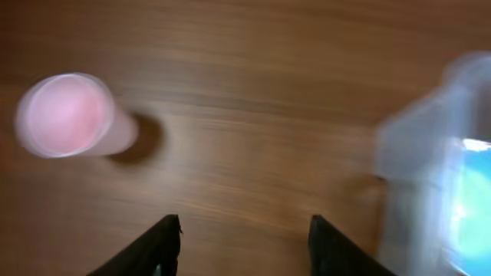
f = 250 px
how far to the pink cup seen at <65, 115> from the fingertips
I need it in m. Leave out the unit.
0.259
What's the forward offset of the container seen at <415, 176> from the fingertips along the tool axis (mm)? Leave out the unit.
169
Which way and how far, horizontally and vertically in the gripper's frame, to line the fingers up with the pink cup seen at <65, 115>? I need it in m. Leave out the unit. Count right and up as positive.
[-0.191, -0.021]
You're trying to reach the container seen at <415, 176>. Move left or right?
right
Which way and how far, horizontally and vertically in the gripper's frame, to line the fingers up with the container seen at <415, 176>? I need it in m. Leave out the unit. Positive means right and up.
[0.198, -0.094]
